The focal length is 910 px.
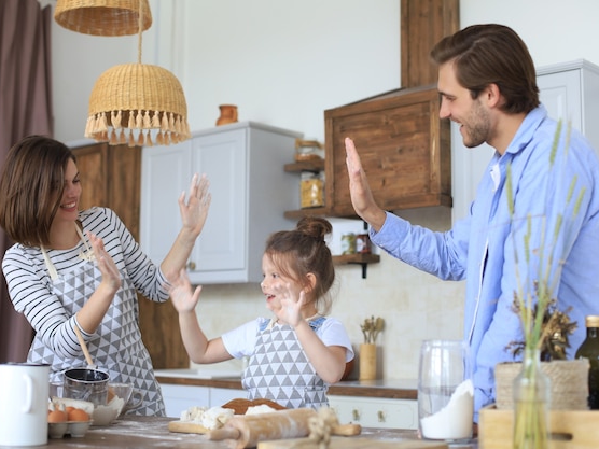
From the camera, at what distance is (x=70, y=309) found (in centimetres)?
247

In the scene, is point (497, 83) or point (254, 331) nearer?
point (497, 83)

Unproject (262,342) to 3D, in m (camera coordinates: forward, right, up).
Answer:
(2.46, -0.10, -0.32)

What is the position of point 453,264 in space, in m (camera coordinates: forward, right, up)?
(2.34, 0.40, -0.10)

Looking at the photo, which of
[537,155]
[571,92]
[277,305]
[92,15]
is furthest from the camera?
[571,92]

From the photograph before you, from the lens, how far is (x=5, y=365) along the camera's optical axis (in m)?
1.68

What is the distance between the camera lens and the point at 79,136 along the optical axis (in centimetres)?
594

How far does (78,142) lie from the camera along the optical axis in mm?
5646

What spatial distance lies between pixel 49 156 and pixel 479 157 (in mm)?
2176

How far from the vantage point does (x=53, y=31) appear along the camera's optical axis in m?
5.77

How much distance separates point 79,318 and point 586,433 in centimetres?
127

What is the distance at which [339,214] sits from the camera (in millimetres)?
4596

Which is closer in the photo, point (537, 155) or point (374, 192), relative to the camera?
point (537, 155)

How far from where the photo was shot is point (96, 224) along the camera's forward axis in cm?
265

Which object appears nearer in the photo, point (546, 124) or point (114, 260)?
point (546, 124)

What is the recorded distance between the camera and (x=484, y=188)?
2055 mm

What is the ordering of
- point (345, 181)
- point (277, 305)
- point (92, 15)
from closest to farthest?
point (277, 305) → point (92, 15) → point (345, 181)

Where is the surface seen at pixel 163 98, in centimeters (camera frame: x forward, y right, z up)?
(284, -43, 39)

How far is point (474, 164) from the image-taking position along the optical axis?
4.12 metres

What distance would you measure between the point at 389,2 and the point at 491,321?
3238 mm

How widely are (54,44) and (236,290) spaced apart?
1.97 meters

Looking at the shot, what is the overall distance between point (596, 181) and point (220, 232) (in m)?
3.35

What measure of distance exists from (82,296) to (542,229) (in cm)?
133
